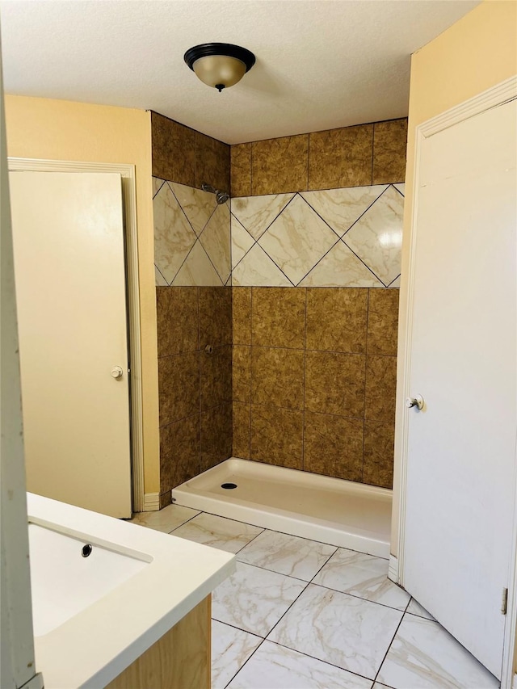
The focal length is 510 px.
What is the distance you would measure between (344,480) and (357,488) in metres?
0.11

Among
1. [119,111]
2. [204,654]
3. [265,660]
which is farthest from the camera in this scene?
[119,111]

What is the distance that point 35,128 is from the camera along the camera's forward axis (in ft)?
8.70

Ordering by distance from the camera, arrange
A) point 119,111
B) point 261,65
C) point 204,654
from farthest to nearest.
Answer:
point 119,111, point 261,65, point 204,654

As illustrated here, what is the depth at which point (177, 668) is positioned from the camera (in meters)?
0.95

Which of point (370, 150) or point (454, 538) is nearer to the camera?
point (454, 538)

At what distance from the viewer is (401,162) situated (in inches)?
117

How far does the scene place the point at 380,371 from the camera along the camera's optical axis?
3119 millimetres

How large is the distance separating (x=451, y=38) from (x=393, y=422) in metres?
2.01

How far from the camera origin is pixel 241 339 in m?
3.63

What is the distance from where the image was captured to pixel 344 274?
3182 millimetres

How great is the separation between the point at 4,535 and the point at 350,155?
9.80 ft

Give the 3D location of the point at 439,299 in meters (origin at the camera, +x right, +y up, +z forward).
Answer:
(0.69, 0.17, 1.96)

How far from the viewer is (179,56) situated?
7.02ft

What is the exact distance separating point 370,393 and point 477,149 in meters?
1.71

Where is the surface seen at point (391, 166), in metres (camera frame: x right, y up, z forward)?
(0.78, 1.04, 2.99)

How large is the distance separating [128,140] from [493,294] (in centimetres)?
207

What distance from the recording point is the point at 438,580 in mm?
2010

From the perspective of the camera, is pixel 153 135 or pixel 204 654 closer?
pixel 204 654

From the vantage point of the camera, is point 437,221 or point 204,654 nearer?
point 204,654

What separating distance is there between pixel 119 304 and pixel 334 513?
5.61 feet

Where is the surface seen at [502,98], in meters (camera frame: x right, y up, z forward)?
(0.79, 0.80, 1.65)

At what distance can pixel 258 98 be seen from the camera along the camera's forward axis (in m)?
2.61
